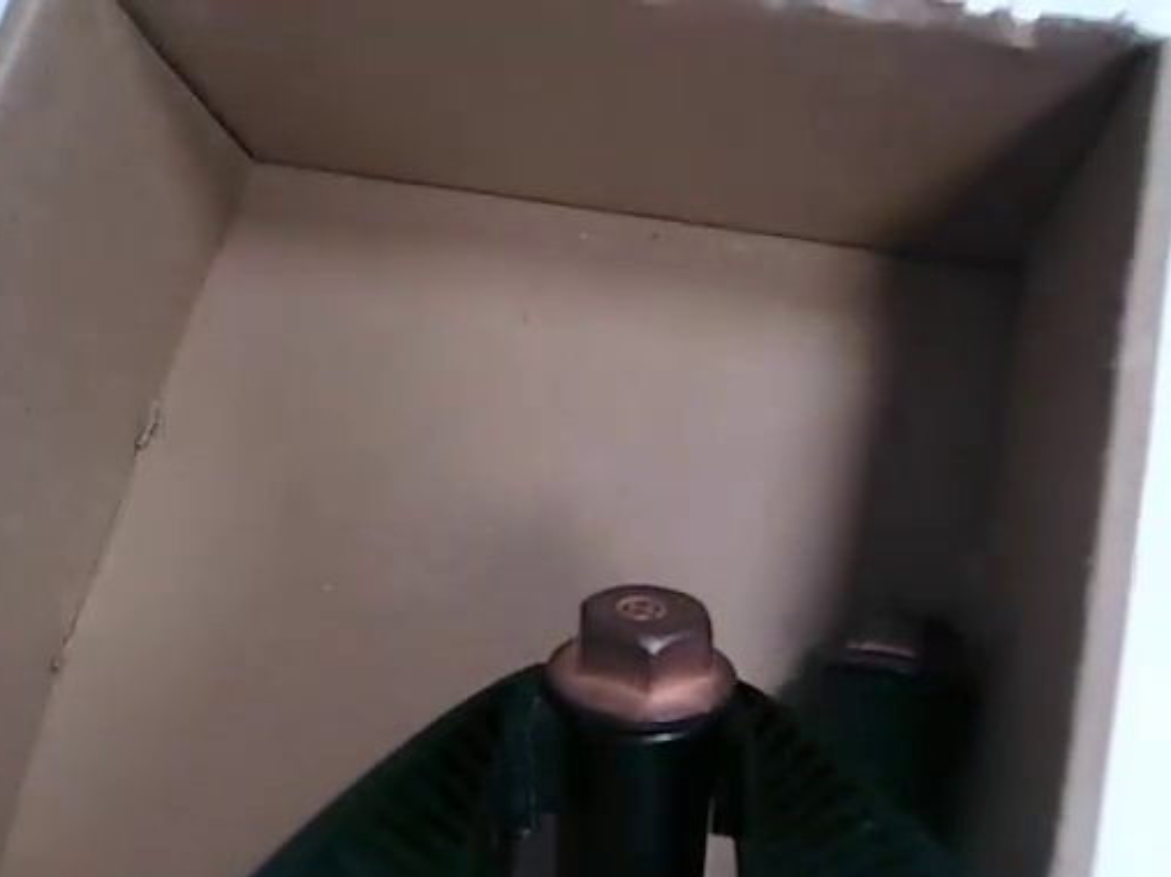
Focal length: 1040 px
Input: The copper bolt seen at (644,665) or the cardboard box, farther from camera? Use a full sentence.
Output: Ranking the copper bolt seen at (644,665) and the cardboard box by depth, the farther comes out as the cardboard box.
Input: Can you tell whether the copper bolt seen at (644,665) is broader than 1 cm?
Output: Yes.
